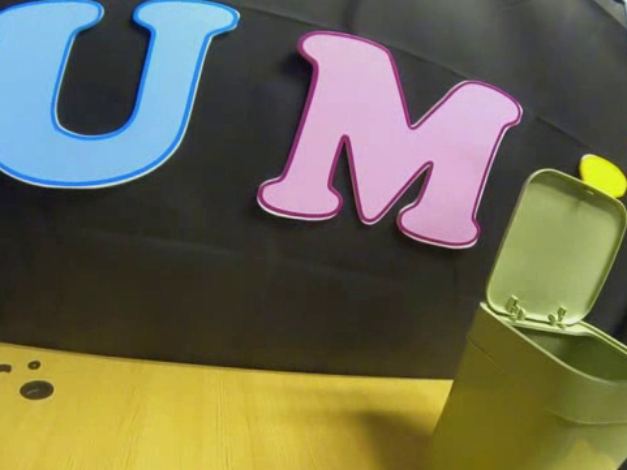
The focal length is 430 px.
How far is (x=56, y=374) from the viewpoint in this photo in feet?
1.776

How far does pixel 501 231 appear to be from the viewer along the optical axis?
0.659 meters

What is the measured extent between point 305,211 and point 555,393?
0.404 metres

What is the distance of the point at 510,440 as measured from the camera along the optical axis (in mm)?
325

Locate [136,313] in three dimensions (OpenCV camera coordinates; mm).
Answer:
(-268, 124, 581)

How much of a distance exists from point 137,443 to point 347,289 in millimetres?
398

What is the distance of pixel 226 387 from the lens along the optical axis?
61.9cm

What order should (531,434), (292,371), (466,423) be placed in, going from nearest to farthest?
(531,434) < (466,423) < (292,371)

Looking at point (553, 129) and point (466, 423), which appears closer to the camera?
point (466, 423)

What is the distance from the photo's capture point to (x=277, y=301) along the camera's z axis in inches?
24.42

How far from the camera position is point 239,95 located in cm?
51.2

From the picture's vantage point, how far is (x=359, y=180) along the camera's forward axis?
1.908 feet

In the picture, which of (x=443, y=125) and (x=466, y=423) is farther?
(x=443, y=125)

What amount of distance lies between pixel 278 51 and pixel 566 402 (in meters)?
0.546

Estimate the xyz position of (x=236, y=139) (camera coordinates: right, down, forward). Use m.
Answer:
(-0.096, -0.144, 0.529)

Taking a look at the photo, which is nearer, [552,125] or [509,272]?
[509,272]

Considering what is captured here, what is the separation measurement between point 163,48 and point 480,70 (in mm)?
444

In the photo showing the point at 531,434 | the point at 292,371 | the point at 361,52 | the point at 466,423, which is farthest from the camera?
the point at 292,371

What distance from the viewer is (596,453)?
0.967 feet

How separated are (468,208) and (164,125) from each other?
456 mm

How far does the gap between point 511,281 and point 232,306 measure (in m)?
0.394

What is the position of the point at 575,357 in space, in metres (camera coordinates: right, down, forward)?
(0.364, 0.164, 0.471)

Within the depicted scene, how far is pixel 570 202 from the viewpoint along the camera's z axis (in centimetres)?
44.1
